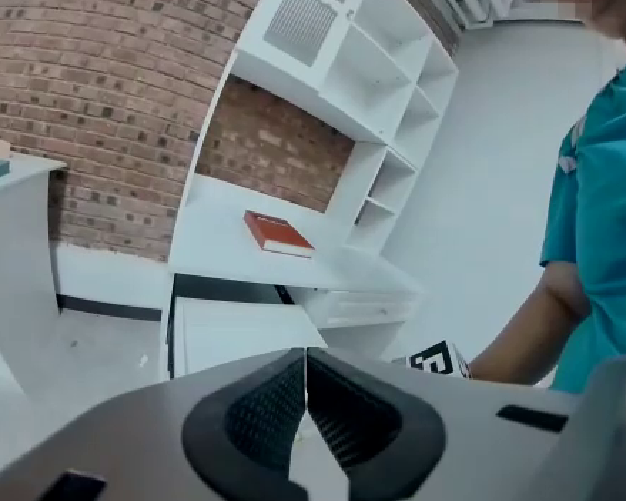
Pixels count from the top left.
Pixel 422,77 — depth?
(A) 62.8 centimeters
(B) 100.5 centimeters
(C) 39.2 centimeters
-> B
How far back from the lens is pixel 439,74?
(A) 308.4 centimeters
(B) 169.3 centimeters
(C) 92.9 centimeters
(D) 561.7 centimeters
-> C
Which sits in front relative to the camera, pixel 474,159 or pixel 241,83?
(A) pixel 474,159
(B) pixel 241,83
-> B
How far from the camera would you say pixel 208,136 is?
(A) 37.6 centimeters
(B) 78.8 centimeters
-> B
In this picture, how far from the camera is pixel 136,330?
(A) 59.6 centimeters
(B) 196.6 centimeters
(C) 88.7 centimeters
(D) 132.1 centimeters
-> C
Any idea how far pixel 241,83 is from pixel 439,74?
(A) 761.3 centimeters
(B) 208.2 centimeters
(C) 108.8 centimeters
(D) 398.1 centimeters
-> C
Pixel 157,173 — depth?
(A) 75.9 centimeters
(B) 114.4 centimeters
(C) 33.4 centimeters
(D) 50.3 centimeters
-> A
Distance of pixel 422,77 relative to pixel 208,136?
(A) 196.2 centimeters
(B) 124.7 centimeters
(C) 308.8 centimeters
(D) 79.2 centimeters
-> B
